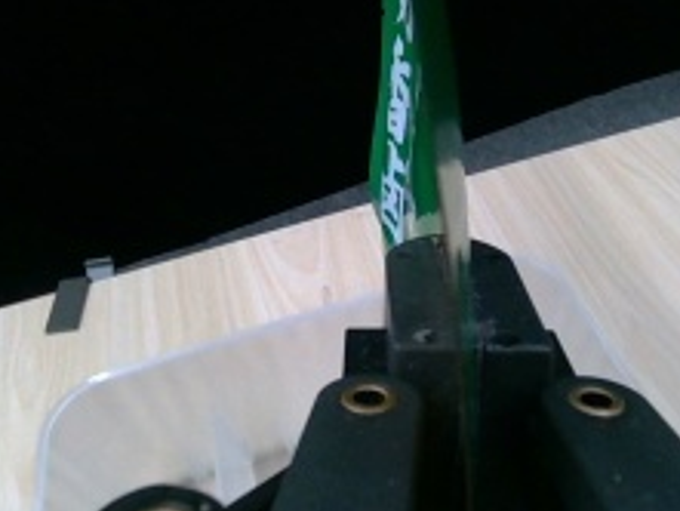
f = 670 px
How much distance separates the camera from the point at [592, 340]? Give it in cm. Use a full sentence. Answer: Along the camera's viewing axis, the point at [592, 340] is 28.1 cm out.
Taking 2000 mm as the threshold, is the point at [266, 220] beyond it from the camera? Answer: nope
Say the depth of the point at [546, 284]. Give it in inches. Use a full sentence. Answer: The camera is separated from the point at [546, 284] by 12.0 in.
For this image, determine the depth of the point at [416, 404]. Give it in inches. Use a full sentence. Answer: Measured from the camera, the point at [416, 404] is 2.7 in away.
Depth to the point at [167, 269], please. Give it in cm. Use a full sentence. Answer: The distance between the lens and the point at [167, 269] is 47.2 cm.
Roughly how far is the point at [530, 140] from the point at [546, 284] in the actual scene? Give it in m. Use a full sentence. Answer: The distance of the point at [530, 140] from the point at [546, 284] is about 1.003 m.
